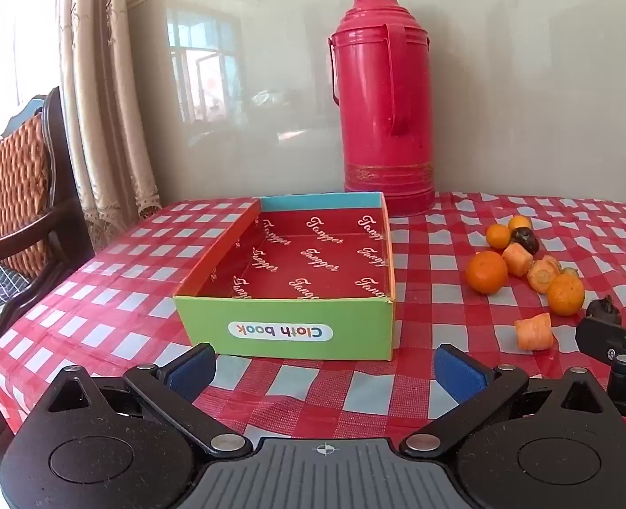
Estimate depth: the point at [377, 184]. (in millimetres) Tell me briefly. Measured from the camera, the point at [377, 184] is 468 mm away.
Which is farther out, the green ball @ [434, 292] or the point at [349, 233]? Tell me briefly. I don't see the green ball anywhere in the frame.
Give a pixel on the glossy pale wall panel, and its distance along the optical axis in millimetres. [246, 92], 604 mm
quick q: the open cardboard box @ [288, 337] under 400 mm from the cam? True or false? true
